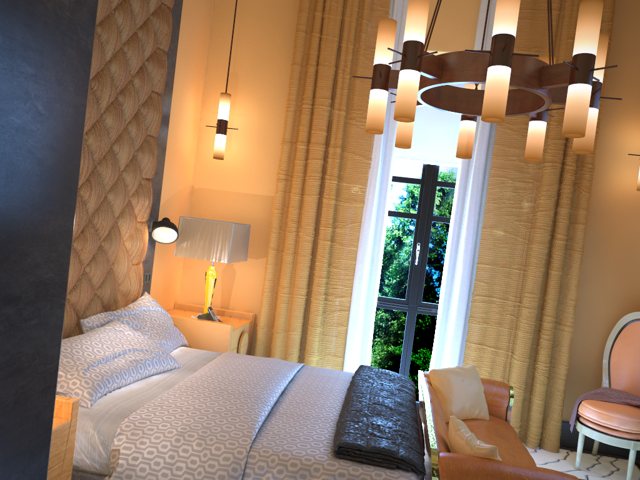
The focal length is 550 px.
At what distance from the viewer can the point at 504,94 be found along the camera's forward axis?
82.3 inches

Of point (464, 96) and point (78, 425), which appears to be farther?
point (464, 96)

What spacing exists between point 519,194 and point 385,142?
1.12 meters

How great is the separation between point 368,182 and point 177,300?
1.93 metres

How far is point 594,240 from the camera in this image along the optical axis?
432cm

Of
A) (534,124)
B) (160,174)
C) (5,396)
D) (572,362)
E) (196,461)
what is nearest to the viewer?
(5,396)

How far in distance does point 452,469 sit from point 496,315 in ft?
7.53

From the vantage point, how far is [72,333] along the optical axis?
313 centimetres

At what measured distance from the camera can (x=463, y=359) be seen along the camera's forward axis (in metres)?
4.38

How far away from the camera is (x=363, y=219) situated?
174 inches

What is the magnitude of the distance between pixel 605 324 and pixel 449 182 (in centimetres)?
166

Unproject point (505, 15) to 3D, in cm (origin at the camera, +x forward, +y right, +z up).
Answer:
(208, 70, 88)

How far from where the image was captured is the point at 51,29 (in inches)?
33.8

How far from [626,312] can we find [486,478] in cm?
277

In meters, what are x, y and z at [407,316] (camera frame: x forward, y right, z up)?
(4.79, 0.76, -0.56)

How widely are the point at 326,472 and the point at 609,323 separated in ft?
10.2

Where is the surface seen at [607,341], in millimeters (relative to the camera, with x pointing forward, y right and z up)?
(4243, 2199, -688)

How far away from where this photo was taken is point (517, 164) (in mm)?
4248

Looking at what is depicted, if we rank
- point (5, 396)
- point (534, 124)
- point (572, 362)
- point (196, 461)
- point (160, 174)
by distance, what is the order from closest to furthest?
1. point (5, 396)
2. point (196, 461)
3. point (534, 124)
4. point (160, 174)
5. point (572, 362)

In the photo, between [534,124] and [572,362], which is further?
[572,362]

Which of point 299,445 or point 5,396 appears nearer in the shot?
point 5,396

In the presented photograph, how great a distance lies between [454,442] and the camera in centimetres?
241

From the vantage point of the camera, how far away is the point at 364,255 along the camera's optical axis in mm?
4412
